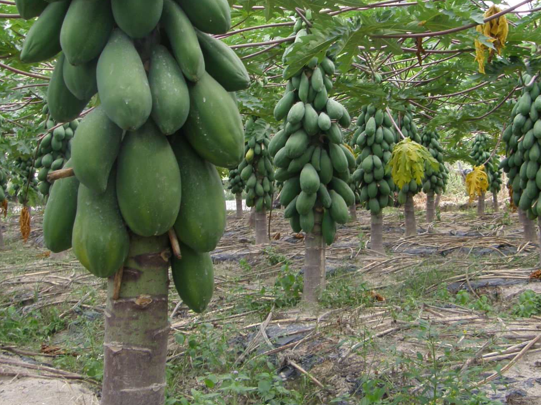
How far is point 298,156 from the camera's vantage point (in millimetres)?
4685

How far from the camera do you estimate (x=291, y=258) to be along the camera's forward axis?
26.4ft

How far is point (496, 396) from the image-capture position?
3.07 m

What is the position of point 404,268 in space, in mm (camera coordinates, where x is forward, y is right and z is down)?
(7003, 1556, 763)

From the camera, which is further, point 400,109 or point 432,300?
point 400,109

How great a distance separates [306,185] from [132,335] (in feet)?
10.9

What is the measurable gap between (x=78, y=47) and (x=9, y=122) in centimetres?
986

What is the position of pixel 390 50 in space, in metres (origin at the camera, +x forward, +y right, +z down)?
(3.29, 0.67, -0.85)

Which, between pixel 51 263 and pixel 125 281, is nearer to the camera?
pixel 125 281

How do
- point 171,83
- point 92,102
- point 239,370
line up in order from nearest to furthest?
1. point 171,83
2. point 92,102
3. point 239,370

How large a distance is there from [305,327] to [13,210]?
1910 centimetres

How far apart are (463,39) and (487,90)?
3368 mm

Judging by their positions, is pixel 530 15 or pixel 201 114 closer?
pixel 201 114

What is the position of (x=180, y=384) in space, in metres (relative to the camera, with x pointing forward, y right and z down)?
(3.74, -0.53, 1.08)

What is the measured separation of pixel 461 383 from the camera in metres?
2.88

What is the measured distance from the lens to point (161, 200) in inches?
50.9

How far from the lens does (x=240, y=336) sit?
15.0ft

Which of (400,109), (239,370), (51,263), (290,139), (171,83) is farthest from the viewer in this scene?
(51,263)

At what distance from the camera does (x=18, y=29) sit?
17.5ft

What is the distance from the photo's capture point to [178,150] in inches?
56.4

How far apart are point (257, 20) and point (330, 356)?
425cm

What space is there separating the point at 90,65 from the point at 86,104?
0.65 feet

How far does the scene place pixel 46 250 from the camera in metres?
10.3
